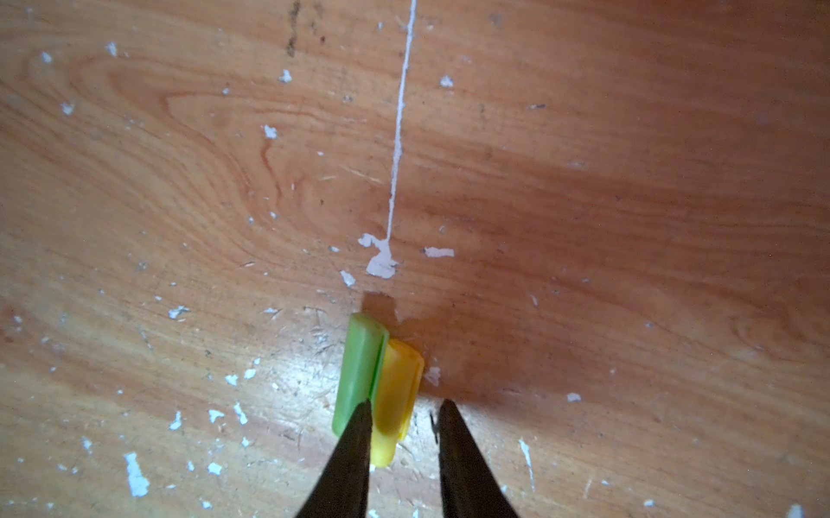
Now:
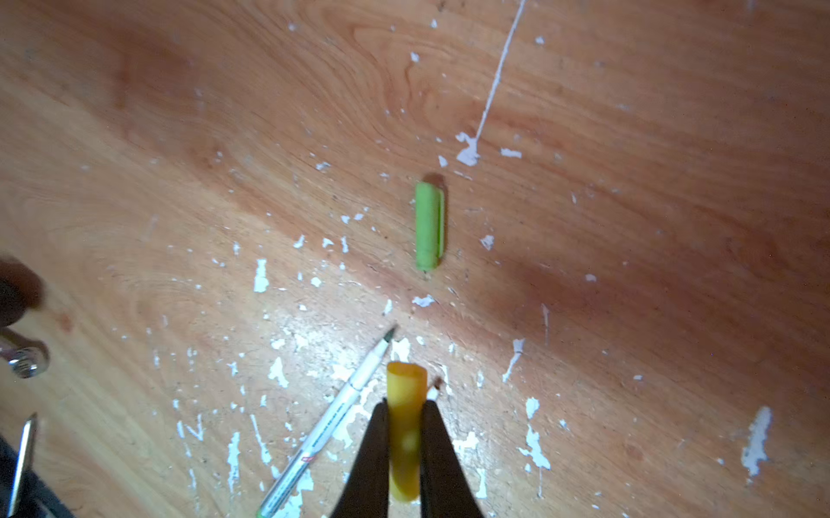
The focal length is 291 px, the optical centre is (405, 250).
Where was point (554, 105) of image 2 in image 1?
[485, 175]
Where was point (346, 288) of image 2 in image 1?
[259, 469]
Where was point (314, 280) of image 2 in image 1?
[212, 467]
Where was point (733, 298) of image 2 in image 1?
[746, 389]
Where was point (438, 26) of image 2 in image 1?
[293, 78]
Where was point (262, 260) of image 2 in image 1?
[131, 455]
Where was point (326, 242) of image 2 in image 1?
[214, 415]
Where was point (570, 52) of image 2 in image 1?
[493, 94]
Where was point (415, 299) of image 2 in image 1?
hidden
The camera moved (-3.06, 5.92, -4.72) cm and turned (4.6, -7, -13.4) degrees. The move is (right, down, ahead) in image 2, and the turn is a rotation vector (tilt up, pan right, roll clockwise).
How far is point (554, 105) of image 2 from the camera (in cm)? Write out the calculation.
In image 1: (485, 175)
Lens distortion: small, but non-square pixels can throw off triangulation
Depth by eye ≈ 14.3 cm
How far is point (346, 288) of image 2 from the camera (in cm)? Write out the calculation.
In image 1: (259, 469)
Lens distortion: small, but non-square pixels can throw off triangulation
Depth by eye ≈ 16.8 cm
